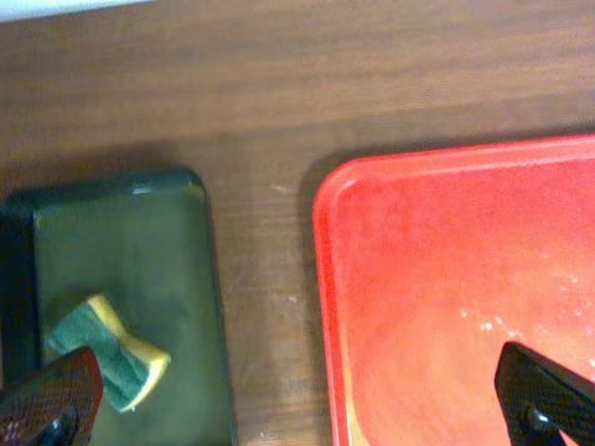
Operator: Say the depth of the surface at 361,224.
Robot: 0.351 m
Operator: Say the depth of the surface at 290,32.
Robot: 0.372 m
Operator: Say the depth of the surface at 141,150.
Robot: 0.373 m
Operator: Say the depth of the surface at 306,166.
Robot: 0.361 m
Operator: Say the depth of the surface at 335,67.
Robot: 0.366 m
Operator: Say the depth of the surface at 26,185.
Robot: 0.378 m
